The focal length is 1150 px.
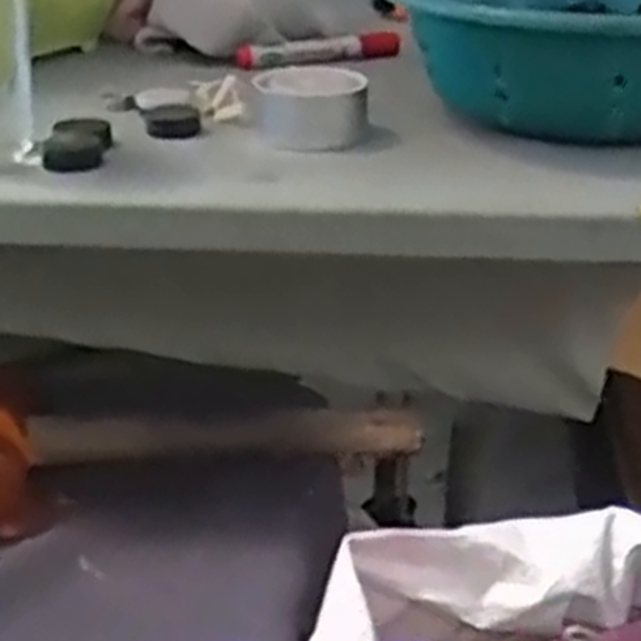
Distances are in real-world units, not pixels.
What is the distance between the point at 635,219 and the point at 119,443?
329mm

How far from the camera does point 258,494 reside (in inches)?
28.14

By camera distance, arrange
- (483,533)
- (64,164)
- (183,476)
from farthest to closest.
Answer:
(183,476) > (64,164) > (483,533)

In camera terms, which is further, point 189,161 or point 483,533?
point 189,161

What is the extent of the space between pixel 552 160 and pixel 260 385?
26.8 centimetres

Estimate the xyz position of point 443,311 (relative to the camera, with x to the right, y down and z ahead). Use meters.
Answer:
(0.079, -0.006, 0.737)

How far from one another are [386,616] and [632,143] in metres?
0.301

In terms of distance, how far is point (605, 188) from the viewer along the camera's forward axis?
59.5cm

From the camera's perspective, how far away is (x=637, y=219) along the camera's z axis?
1.860 feet

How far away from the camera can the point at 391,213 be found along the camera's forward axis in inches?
22.70

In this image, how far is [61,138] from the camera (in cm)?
66.1

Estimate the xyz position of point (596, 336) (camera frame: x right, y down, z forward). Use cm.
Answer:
(17.9, 1.1, 73.6)

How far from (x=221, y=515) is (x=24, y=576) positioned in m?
0.138

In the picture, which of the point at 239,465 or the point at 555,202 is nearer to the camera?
the point at 555,202

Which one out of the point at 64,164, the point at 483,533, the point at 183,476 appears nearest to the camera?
the point at 483,533

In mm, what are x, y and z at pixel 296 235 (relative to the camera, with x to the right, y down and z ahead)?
(-12, -43, 590)

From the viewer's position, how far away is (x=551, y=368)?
2.495 ft

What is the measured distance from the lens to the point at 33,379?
0.836 meters

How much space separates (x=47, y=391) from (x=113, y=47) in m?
0.292

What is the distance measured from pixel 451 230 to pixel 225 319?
9.44 inches

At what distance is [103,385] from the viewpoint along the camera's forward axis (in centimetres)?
83.3

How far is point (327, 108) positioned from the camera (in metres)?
0.660

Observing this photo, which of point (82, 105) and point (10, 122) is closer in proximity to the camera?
point (10, 122)
